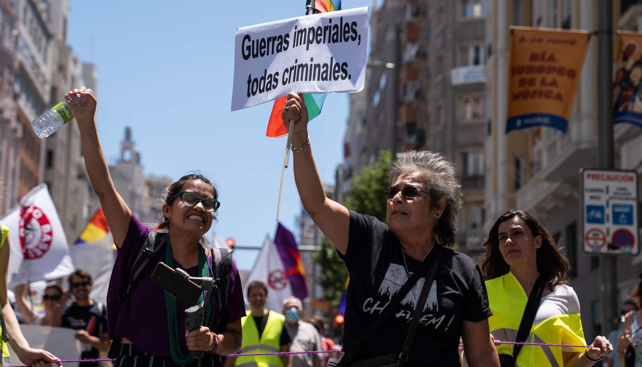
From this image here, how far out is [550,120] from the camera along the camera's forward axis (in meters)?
14.3

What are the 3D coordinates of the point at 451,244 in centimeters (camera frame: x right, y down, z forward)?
(69, 32, 518)

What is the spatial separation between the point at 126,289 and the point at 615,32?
9.20 meters

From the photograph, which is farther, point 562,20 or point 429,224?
point 562,20

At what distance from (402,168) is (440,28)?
44.2 metres

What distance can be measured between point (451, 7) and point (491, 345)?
42918 millimetres

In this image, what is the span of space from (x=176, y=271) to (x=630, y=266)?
18402 millimetres

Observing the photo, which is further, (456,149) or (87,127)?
(456,149)

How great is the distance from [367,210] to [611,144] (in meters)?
20.7

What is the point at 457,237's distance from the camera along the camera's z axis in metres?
45.6

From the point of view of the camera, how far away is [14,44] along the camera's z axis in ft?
234

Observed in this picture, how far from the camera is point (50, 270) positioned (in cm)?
1352

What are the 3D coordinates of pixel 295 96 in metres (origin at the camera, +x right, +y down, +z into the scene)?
(-0.12, -0.41, 4.59)

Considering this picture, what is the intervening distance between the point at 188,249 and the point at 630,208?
23.0 feet

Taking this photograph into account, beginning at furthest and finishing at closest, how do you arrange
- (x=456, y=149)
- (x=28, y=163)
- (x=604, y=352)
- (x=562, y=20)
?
(x=28, y=163) > (x=456, y=149) > (x=562, y=20) > (x=604, y=352)

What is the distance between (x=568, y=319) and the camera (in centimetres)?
592

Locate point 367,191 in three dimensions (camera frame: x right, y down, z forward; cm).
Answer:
(153, 25, 3203)

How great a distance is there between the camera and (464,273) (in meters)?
4.79

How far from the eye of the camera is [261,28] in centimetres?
523

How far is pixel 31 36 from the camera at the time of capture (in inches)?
3118

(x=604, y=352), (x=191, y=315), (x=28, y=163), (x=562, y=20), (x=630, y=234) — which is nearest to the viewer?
(x=191, y=315)

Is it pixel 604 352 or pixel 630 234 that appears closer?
pixel 604 352

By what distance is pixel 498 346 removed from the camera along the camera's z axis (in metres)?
5.79
